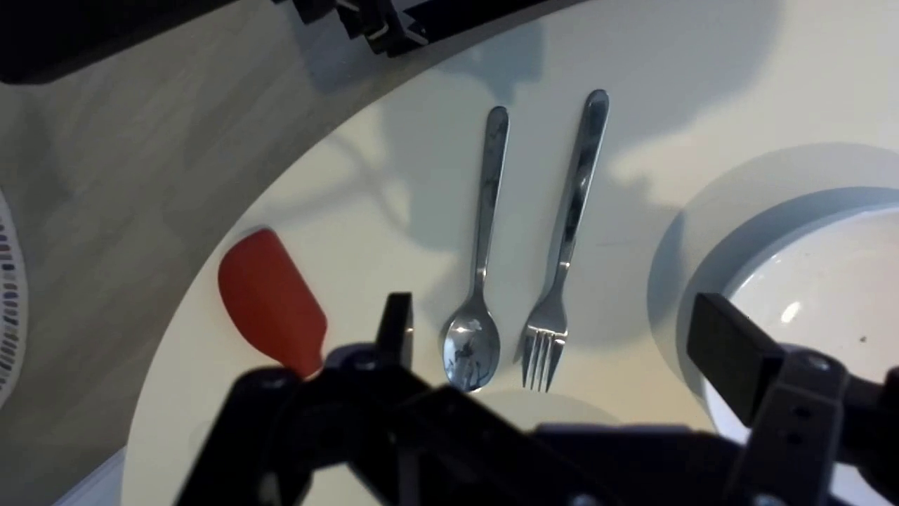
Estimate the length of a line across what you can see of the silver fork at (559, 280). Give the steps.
Physical span ≈ 19.7 cm
Edges: (530, 388), (608, 102)
Apparent span = √((608 − 530)² + (388 − 102)²) = 296 px
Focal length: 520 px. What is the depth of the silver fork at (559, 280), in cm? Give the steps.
Depth = focal length × physical span ÷ apparent span = 520 × 19.7 ÷ 296 = 34.6 cm
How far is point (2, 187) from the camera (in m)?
1.292
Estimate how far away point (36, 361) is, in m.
1.447
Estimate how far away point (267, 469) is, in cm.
8.4
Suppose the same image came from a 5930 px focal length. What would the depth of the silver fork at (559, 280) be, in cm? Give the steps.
Depth = focal length × physical span ÷ apparent span = 5930 × 19.7 ÷ 296 = 394.7 cm
